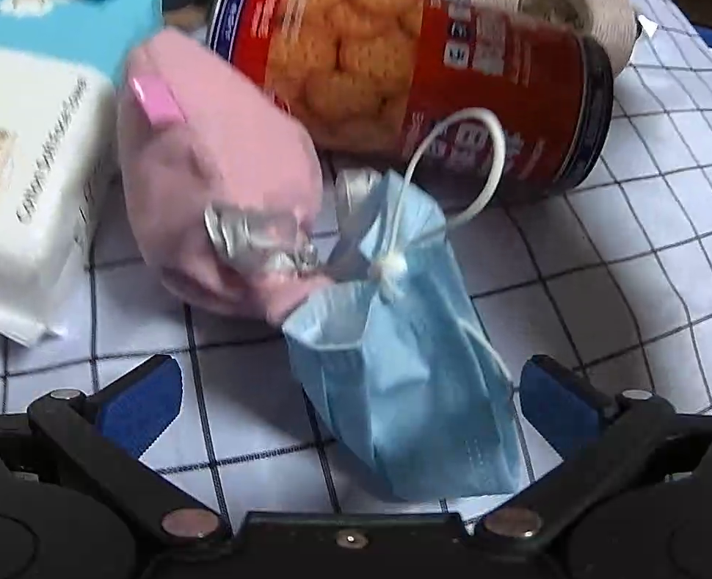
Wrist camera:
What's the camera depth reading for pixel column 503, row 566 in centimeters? Approximately 5.5 cm
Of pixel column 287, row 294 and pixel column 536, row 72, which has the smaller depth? Pixel column 287, row 294
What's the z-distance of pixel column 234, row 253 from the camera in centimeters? Approximately 14.1 cm
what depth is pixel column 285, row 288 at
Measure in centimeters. Approximately 14.4 cm
